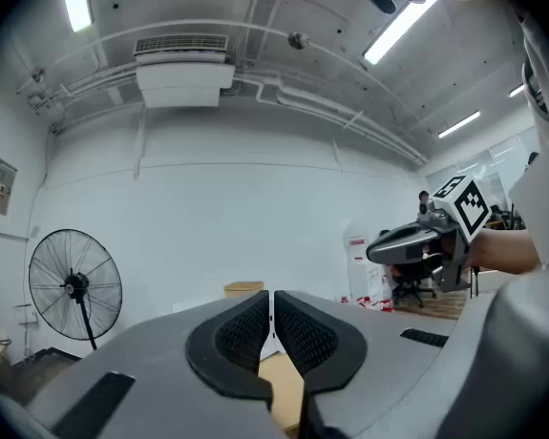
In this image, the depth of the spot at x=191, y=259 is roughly 45.6 in.
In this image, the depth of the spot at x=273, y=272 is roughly 54.7 in.
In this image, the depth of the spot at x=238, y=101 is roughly 65.4 in.
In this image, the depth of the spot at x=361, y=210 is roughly 79.5 in.
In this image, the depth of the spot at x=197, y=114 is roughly 56.4 in.
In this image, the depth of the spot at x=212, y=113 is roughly 59.3 in.
